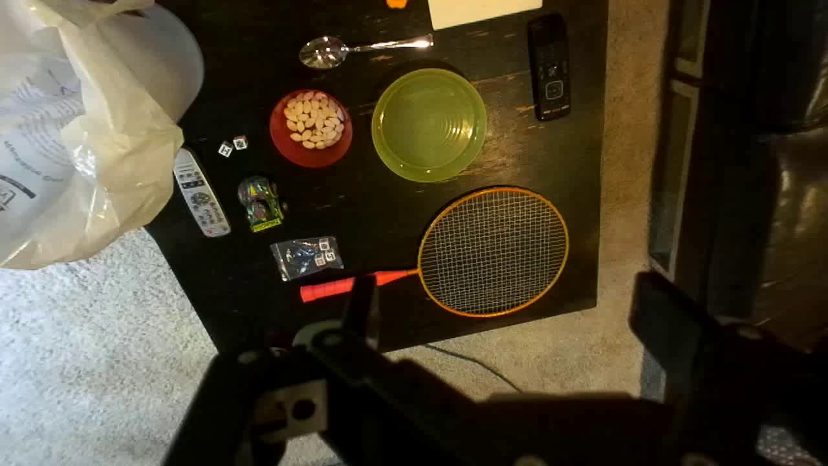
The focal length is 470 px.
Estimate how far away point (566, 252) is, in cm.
93.6
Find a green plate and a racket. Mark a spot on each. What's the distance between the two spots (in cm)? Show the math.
Green plate: pixel (429, 112), depth ≈ 76.4 cm
Racket: pixel (493, 254), depth ≈ 92.0 cm
Gap in the image plane ≈ 26.7 cm
Depth gap = 92.0 - 76.4 = 15.6 cm
Straight-line distance = √(gap in the image plane² + depth gap²) = √(26.7² + 15.6²) = 30.9 cm
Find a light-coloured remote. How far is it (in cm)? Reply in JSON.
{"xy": [199, 196], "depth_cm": 78.8}
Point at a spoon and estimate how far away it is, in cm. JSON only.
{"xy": [323, 54], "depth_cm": 68.1}
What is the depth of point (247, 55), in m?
0.688
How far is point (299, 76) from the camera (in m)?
0.711
